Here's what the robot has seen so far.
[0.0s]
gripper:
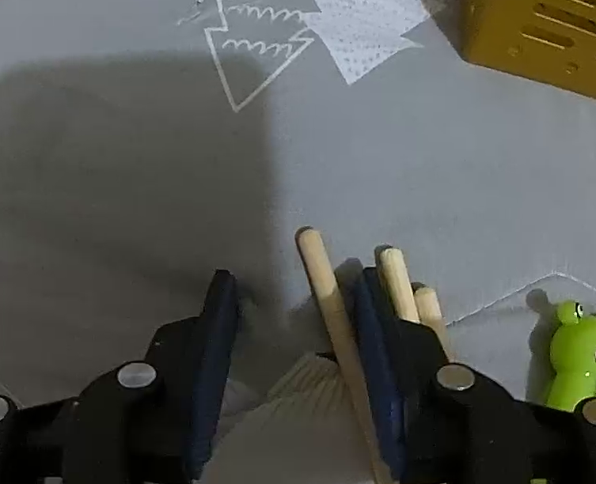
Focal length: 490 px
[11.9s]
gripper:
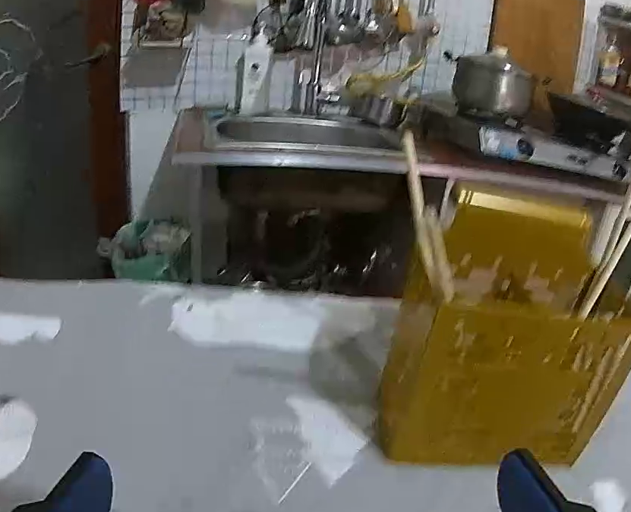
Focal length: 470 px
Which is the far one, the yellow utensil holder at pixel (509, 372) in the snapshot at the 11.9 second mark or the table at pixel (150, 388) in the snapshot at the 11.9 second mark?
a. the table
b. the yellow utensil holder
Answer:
a. the table
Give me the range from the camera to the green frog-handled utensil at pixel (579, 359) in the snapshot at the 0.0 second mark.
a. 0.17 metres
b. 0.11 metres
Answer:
b. 0.11 metres
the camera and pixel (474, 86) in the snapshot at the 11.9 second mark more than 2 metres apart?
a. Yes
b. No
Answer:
b. No
